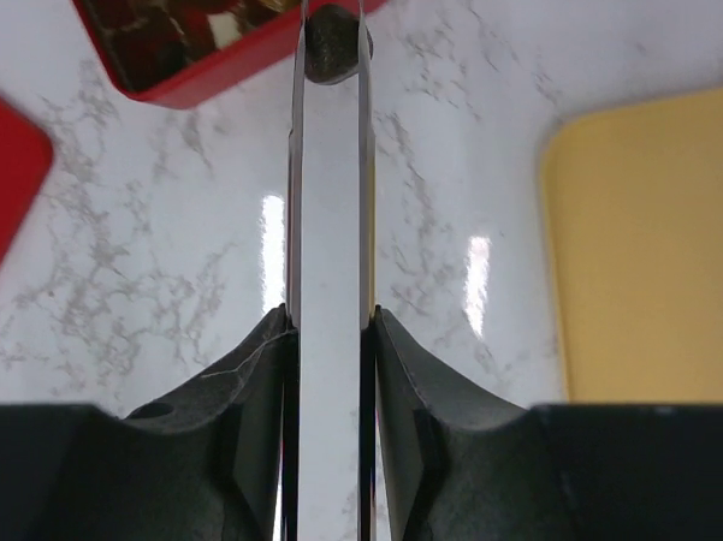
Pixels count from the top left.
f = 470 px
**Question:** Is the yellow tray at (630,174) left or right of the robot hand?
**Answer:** Right.

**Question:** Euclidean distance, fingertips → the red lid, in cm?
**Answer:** 35.3 cm.

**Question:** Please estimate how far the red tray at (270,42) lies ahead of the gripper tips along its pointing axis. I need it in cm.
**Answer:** 19.7 cm.

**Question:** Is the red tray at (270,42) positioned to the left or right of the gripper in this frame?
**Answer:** Left.

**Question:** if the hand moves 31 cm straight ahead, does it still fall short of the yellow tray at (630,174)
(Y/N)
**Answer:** N.

